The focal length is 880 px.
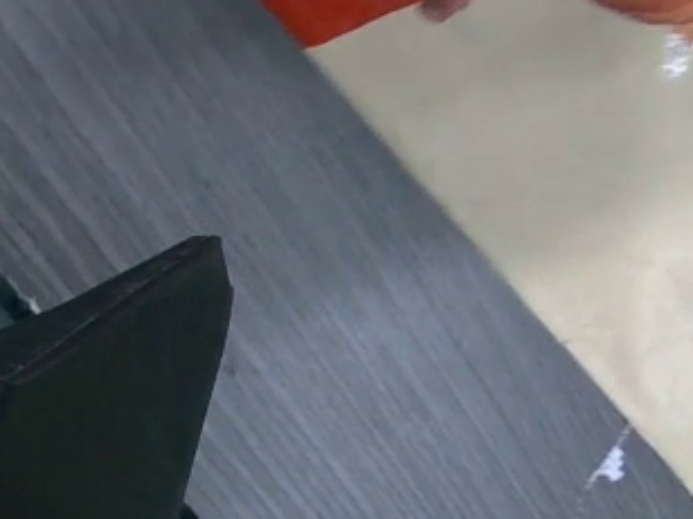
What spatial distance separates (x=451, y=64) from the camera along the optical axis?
17.1 cm

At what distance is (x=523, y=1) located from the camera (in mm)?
165

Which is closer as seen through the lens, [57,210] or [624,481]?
[57,210]

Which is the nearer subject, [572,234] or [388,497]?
[572,234]

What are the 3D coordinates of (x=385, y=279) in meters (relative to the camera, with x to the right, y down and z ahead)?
(0.010, 0.005, 0.211)

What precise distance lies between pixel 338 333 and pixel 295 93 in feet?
0.20

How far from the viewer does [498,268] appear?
0.649 feet

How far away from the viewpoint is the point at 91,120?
0.19m

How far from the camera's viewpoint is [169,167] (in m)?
0.20

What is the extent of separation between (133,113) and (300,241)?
0.04 m

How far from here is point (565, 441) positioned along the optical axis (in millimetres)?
236

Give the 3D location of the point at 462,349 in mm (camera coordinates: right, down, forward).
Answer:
(29, 22, 221)

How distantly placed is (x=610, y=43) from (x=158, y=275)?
0.10 meters

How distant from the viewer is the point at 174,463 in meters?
0.13

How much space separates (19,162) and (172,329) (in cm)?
8.3

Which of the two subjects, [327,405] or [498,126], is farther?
[327,405]

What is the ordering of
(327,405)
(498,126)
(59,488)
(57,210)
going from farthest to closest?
(327,405) > (57,210) > (498,126) > (59,488)

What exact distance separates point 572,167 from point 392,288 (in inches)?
2.09

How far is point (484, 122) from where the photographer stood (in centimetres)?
17.9

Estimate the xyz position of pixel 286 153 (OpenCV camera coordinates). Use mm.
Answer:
(-13, -23, 196)

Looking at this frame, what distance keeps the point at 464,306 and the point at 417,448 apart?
0.139ft

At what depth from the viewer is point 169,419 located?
132mm

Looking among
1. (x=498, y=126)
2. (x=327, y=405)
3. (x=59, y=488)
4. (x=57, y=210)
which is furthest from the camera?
(x=327, y=405)
